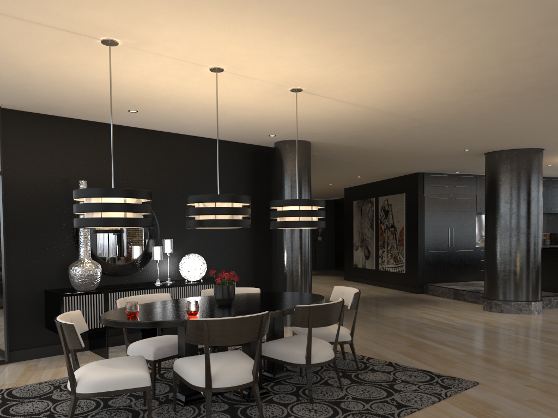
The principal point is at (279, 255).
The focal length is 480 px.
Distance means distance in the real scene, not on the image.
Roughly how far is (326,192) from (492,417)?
12510 millimetres

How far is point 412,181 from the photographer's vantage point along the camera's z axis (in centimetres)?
1096

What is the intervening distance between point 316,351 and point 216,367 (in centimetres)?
92

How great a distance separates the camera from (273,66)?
3.94m

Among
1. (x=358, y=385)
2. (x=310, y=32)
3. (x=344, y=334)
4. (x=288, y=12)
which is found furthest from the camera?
(x=344, y=334)

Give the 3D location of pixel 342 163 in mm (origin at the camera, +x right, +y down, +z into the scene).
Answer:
(1223, -1775, 9269)

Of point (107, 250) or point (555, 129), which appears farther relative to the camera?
point (555, 129)

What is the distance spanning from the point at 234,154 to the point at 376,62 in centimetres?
350

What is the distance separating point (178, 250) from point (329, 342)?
2807 mm

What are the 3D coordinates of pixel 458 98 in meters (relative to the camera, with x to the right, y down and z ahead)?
(1.83, -1.61, 4.92)

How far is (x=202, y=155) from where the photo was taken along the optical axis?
6.71 m

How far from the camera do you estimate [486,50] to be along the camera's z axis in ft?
11.9

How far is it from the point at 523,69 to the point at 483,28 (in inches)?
42.9

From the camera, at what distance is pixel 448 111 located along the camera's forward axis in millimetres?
5467

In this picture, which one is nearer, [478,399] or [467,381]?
[478,399]

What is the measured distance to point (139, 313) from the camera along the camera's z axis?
3651mm

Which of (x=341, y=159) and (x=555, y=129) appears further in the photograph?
(x=341, y=159)

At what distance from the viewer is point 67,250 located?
5567 mm

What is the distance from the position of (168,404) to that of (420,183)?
27.9ft

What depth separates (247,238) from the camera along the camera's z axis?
23.8 ft

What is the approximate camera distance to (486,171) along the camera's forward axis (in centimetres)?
830

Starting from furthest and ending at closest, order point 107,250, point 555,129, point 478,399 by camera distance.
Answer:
point 555,129 → point 107,250 → point 478,399

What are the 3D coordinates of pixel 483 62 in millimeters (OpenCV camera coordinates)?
(1658, -1563, 3907)
